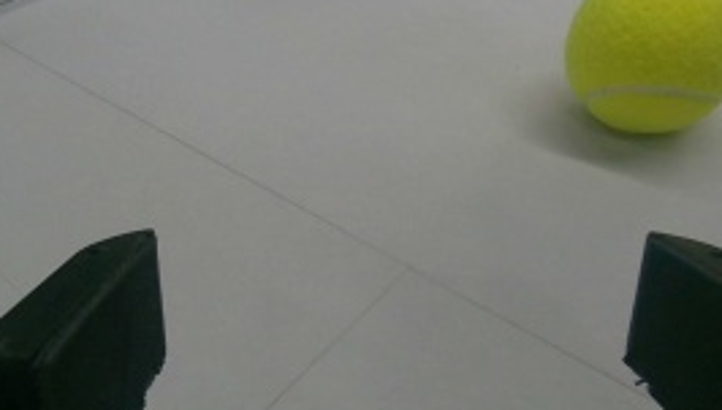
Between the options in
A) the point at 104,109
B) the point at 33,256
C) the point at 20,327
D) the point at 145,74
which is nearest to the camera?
the point at 20,327

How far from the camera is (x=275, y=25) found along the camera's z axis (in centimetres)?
34.6

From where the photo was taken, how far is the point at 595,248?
20.8 centimetres

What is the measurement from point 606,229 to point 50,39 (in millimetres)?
322

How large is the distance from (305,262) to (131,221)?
0.243 feet

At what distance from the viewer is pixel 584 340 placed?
0.18 meters

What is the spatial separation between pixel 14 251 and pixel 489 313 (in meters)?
0.18

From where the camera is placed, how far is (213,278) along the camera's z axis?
205mm

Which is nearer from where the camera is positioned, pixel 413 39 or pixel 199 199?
pixel 199 199

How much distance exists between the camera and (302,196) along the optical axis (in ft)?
0.77

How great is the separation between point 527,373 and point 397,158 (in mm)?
109

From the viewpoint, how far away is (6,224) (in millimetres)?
230

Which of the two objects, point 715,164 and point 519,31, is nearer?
point 715,164

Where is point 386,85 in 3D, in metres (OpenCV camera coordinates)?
(0.012, -0.058, 0.293)

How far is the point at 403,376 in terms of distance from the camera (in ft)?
0.57

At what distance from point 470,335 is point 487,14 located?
0.22m

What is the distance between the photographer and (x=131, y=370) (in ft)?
0.27

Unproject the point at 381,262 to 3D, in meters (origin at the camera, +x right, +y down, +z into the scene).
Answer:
(0.007, 0.020, 0.207)

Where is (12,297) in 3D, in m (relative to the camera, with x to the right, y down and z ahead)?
(-0.123, 0.032, 0.201)

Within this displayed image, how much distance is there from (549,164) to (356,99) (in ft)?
0.31

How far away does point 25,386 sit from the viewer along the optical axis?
60 millimetres

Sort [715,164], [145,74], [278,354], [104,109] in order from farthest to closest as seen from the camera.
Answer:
1. [145,74]
2. [104,109]
3. [715,164]
4. [278,354]

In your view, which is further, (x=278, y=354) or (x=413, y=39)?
(x=413, y=39)
